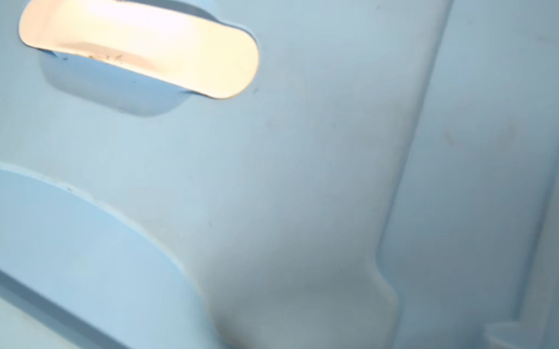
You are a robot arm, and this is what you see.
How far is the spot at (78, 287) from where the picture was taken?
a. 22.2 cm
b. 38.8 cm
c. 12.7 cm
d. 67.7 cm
c. 12.7 cm
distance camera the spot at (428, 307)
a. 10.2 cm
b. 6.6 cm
a. 10.2 cm
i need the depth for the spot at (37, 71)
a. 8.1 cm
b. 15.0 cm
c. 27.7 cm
b. 15.0 cm
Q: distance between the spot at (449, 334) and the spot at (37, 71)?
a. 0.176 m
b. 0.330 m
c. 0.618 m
a. 0.176 m
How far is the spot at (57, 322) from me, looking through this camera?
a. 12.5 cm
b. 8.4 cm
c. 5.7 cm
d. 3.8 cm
a. 12.5 cm
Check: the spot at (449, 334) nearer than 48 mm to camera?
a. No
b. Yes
a. No
